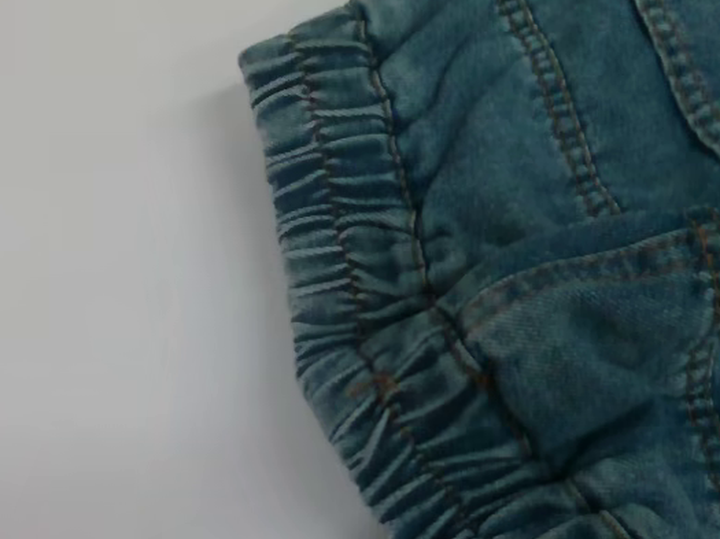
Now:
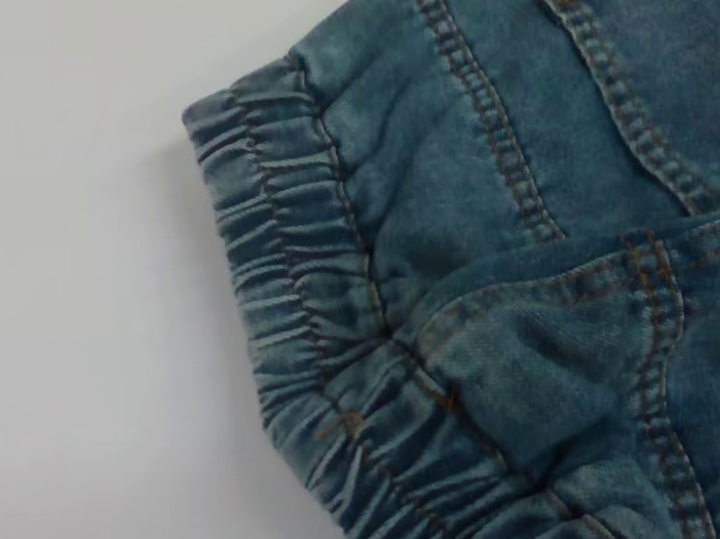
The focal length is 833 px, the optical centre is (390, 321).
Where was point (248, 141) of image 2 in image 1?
[303, 88]
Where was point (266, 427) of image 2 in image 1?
[299, 376]
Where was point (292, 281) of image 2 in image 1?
[337, 233]
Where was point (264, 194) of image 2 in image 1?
[315, 142]
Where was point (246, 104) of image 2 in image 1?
[303, 50]
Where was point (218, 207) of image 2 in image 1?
[269, 153]
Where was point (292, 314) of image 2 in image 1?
[334, 266]
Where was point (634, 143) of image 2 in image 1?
[692, 116]
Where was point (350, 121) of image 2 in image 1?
[406, 75]
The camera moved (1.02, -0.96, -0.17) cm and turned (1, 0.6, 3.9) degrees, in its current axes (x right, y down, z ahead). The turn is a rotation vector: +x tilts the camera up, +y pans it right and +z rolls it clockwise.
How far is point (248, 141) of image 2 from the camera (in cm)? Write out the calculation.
In image 1: (303, 88)
Lens distortion: small
With the camera's turn undone = (303, 88) rotated by (-1, -0.6, -3.9) degrees = (279, 110)
Disparity in x = 279 − 248 = 31 px
Pixels from centre = 279 − 390 = -111 px
Depth = (focal length × move right − pixels from centre × move ahead) ÷ disparity = (833 × 1.02 − (-111) × (-0.17)) ÷ 31 = (849.66 − 18.87) ÷ 31 = 830.79 ÷ 31 = 26.8 cm
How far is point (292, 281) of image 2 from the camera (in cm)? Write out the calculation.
In image 1: (337, 233)
Lens distortion: small
With the camera's turn undone = (337, 233) rotated by (-1, -0.6, -3.9) degrees = (323, 252)
Disparity in x = 323 − 292 = 31 px
Pixels from centre = 323 − 390 = -67 px
Depth = (focal length × move right − pixels from centre × move ahead) ÷ disparity = (833 × 1.02 − (-67) × (-0.17)) ÷ 31 = (849.66 − 11.39) ÷ 31 = 838.27 ÷ 31 = 27.0 cm
